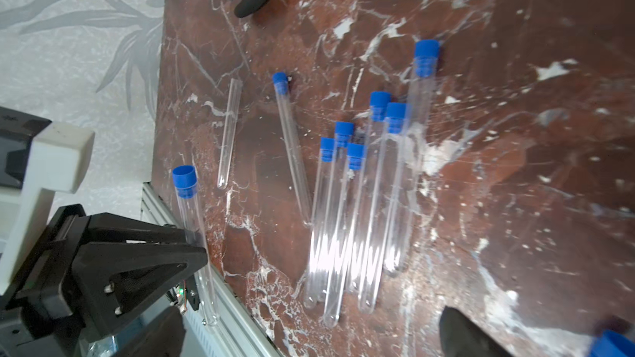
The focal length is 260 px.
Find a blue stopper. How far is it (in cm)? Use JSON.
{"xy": [183, 174], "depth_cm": 18.3}
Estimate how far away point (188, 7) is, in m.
0.485
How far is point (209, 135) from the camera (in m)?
0.432
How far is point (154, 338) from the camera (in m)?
0.079
